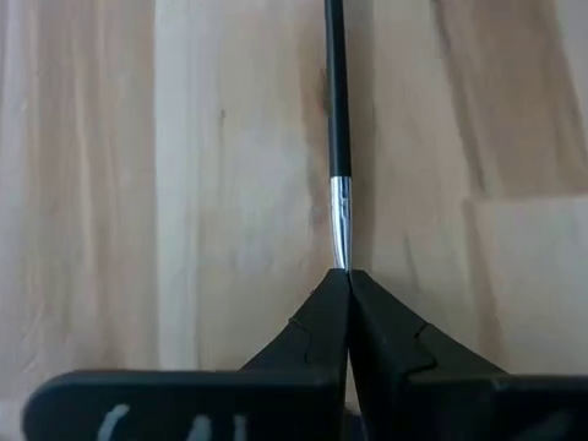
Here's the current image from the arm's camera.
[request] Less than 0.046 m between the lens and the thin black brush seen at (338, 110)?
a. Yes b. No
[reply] b
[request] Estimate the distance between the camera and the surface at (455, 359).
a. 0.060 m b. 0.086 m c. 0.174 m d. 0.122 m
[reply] a
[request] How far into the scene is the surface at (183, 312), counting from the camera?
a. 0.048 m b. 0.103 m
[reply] b
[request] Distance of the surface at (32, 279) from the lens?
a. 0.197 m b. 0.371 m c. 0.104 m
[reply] c
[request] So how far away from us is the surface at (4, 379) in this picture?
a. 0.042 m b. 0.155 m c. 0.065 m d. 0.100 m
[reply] d
